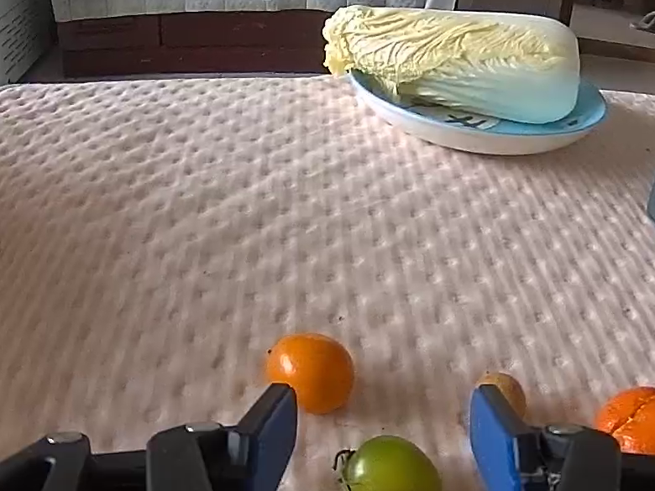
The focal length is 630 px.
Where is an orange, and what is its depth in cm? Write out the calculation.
Position in the image: (313, 364)
Edges: (279, 340), (347, 399)
Size in the image = √((347 − 279)² + (399 − 340)²) = 90 px
Real size ≈ 3.5 cm
Depth = focal length × real size ÷ size in the image = 630 × 3.5 ÷ 90 = 24.5 cm
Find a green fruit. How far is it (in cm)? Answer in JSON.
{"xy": [388, 474], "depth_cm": 19.8}
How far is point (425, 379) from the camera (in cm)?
26.3
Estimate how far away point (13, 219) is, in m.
0.324
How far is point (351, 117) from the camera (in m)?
0.467
